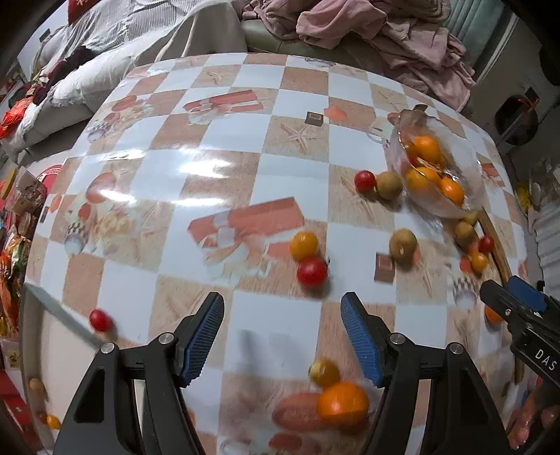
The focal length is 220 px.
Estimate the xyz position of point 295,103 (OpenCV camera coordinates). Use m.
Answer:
(0.016, -0.165, 0.225)

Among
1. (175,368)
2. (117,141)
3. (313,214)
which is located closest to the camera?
(175,368)

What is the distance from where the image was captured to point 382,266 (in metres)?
0.17

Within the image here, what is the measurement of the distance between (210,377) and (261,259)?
0.330ft

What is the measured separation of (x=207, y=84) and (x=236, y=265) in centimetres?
26.0

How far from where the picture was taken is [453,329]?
149mm

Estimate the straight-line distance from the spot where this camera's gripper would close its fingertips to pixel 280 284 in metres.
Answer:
0.03

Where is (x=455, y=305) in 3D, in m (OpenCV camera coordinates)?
(0.175, 0.067, 0.157)

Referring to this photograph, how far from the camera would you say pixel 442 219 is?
7.37 inches

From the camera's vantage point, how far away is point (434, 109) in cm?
25.2

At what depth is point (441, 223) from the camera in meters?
0.19

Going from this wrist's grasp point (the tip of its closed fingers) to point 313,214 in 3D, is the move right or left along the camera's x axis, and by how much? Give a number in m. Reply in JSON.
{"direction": "right", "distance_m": 0.026}

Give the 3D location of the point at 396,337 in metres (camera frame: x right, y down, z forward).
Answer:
(0.047, 0.041, 0.073)

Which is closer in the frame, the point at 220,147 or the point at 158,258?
the point at 158,258

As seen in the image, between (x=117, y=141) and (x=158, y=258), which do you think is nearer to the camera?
(x=158, y=258)

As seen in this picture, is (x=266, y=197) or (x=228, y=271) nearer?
(x=228, y=271)

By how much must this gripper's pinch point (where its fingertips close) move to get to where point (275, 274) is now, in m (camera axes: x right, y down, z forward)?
(-0.004, -0.008, 0.030)

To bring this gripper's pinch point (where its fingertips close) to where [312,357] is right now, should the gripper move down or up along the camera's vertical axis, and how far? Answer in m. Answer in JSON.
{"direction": "down", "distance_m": 0.053}

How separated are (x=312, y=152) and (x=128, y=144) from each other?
0.22 m

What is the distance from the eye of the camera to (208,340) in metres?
0.09

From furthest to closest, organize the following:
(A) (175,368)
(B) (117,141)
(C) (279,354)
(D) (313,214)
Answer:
(B) (117,141) > (D) (313,214) > (C) (279,354) > (A) (175,368)

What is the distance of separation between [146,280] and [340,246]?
0.16 metres

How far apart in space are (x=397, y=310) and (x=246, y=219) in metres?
0.15

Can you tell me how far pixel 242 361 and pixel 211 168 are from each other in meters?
0.17

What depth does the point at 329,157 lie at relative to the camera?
0.20m

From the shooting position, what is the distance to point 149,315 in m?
0.14

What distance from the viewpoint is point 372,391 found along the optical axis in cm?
13.2
